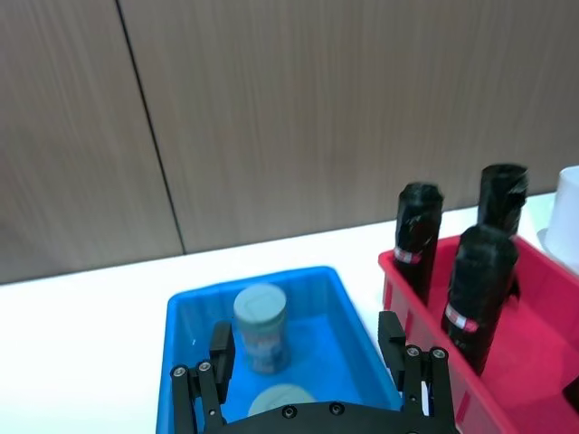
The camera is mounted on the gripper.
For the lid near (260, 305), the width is 0.046 m.
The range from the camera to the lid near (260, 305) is 0.319 m.
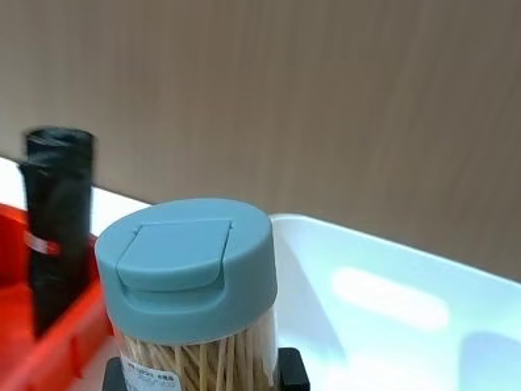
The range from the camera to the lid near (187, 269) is 0.112 m.
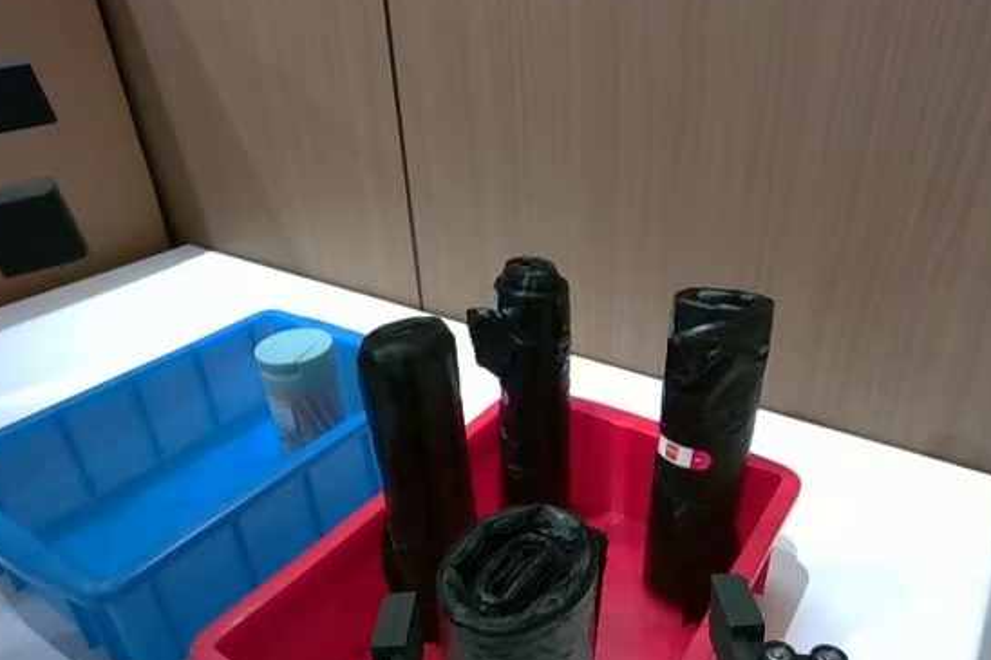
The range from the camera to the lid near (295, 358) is 0.447 m.
